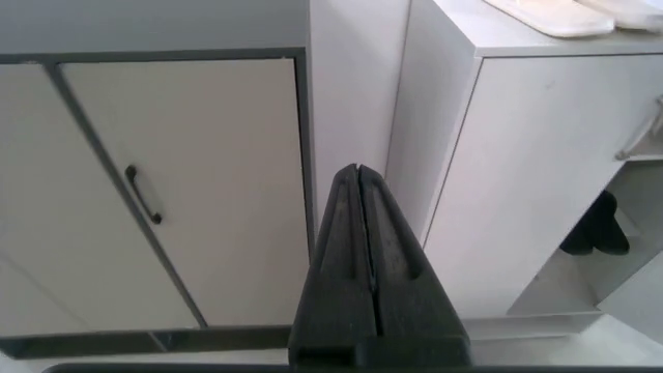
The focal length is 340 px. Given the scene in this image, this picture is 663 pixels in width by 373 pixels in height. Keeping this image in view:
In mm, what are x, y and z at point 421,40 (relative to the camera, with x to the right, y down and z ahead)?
(139, -236, 522)

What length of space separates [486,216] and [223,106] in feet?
1.343

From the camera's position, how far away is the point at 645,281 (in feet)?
2.152

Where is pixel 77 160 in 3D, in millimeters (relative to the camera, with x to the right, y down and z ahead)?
(-317, -40, 412)

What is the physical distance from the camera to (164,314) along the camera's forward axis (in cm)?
67.2

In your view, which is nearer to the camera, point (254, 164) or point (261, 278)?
point (254, 164)

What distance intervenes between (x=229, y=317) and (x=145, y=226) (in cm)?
29.6

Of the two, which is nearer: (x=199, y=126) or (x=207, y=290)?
(x=199, y=126)

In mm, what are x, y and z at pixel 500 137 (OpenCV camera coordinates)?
(211, -68, 417)

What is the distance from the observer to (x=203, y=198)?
1.568ft

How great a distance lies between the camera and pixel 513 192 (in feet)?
1.590

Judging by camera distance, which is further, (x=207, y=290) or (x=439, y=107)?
(x=207, y=290)

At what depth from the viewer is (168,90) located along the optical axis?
37.2 centimetres

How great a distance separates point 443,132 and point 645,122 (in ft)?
0.810

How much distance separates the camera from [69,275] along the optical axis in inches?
22.21

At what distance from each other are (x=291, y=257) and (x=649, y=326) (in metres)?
0.759

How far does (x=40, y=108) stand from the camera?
0.364 metres

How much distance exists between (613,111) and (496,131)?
140mm

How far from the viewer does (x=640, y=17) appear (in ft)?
1.164

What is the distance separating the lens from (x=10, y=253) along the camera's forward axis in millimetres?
518

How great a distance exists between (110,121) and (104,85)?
4.5 centimetres
